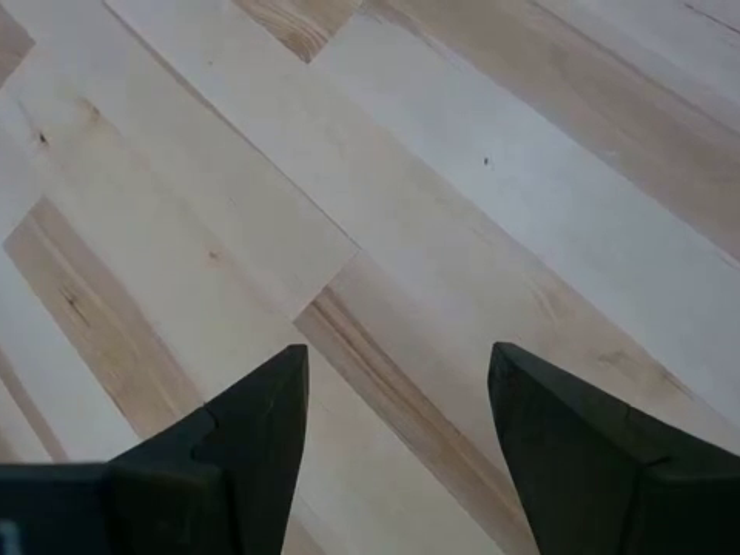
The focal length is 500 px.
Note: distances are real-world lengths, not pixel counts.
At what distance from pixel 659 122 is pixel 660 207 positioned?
0.033m

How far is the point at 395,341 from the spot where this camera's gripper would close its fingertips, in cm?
10.1

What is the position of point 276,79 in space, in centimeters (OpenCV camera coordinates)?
(-4.4, -9.4, 23.9)

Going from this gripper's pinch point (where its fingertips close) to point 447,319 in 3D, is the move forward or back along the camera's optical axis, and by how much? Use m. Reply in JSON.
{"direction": "forward", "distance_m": 0.097}

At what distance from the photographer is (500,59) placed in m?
0.213

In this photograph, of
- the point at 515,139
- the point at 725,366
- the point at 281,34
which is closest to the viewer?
the point at 725,366

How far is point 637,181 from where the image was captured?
0.195m

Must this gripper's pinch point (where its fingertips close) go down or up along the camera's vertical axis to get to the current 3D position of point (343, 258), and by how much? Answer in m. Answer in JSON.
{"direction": "up", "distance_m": 0.027}

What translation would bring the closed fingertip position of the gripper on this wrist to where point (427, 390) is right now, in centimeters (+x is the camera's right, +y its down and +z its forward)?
(1.7, 2.7, 9.5)

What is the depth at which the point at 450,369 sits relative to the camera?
203 mm

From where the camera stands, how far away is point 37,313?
0.258 m

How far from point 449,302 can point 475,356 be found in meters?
0.024

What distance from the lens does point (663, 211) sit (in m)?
0.191

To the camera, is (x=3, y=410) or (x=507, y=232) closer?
(x=507, y=232)

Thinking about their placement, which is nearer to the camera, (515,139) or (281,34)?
(515,139)

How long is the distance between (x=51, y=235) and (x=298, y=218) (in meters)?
0.141

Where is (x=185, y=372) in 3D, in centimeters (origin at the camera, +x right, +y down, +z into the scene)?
(-8.5, 4.4, 23.2)

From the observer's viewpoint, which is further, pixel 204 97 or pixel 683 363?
pixel 204 97

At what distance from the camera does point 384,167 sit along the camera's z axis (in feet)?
0.723

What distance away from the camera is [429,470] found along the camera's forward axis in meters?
0.201

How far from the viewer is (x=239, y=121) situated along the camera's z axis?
0.241 meters

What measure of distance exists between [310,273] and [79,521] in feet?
0.612

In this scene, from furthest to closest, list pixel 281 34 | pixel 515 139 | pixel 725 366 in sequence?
pixel 281 34 → pixel 515 139 → pixel 725 366

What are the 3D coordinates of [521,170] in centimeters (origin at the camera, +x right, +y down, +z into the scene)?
(6.1, -4.3, 20.6)

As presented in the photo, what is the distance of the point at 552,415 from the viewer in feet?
0.258

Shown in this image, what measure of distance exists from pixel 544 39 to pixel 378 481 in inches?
7.57

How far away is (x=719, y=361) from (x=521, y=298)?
0.069m
